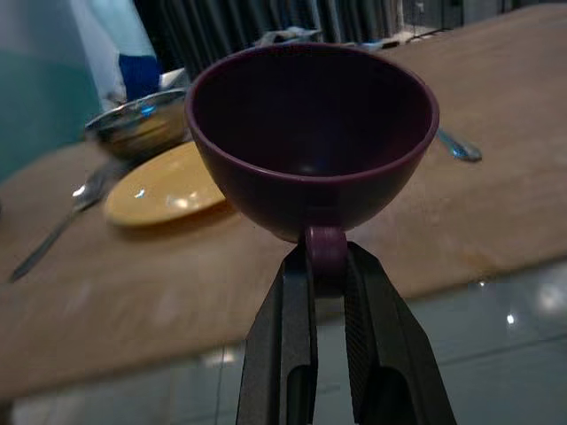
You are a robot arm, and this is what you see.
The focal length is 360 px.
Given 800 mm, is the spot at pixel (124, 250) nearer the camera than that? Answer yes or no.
yes
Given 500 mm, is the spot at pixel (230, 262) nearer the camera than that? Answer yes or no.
yes
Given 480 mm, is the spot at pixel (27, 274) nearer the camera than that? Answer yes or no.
yes
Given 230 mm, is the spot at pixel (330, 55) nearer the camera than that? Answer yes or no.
yes
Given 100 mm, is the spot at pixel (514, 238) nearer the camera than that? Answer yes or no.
no
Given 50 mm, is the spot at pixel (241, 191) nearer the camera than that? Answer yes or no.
no
